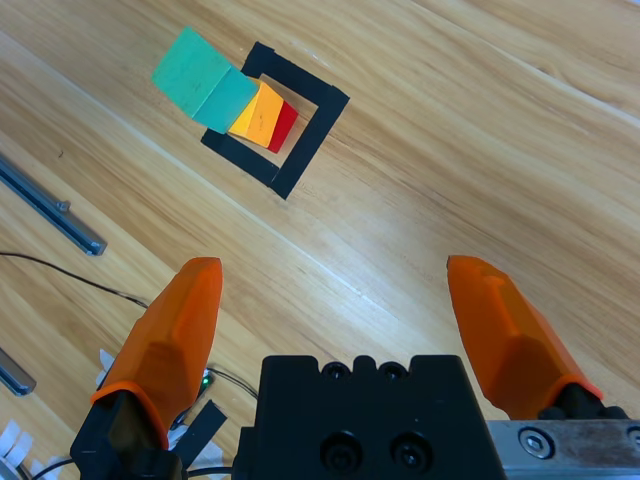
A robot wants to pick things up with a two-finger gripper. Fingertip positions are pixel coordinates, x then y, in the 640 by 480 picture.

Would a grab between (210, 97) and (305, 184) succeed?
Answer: No

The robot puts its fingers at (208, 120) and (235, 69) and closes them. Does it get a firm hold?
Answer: No

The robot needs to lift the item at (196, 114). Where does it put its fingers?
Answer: [[197, 137], [246, 50]]

